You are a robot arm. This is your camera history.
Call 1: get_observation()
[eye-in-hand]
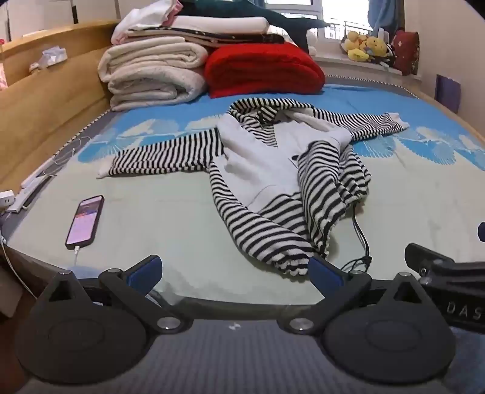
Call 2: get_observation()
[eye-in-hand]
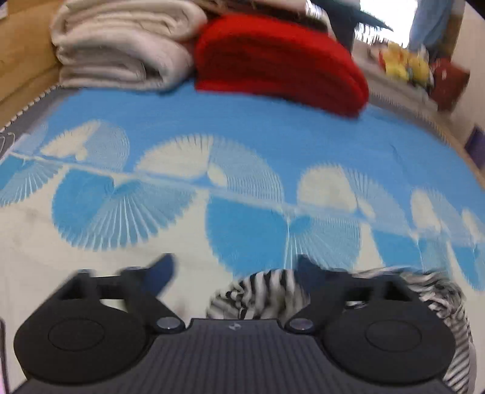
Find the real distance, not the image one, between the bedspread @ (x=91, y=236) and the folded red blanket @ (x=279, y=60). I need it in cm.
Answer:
63.7 cm
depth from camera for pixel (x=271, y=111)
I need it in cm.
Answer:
62.2 cm
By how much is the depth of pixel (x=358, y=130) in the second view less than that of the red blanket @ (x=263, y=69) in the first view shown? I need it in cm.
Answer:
28.4 cm
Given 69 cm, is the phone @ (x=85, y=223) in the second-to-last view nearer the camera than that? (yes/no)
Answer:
yes
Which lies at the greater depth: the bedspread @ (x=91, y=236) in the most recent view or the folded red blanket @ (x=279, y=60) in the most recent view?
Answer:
the folded red blanket
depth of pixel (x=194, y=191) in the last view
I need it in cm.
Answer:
38.8 cm
